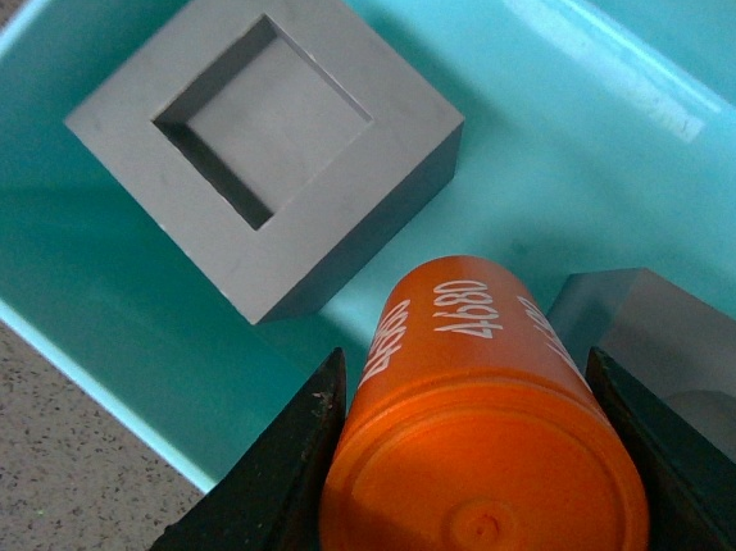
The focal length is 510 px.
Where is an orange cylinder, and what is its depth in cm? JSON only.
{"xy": [480, 442], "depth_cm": 6.6}
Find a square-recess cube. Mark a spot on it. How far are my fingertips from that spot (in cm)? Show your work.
Where the fingertips would meet: pixel (451, 364), depth ≈ 10.0 cm
Square-recess cube: pixel (266, 127), depth ≈ 17.3 cm
Forward = object depth - fingertip depth = 17.3 - 10.0 = 7.3 cm
Right of the fingertips ≈ -5.7 cm
Down from the fingertips ≈ -6.4 cm
Distance = √(forward² + right² + down²) = √(7.3² + (-5.7)² + (-6.4)²) = 11.3 cm
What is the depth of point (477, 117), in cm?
23.9
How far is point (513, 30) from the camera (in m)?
0.242
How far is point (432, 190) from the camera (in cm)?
21.4
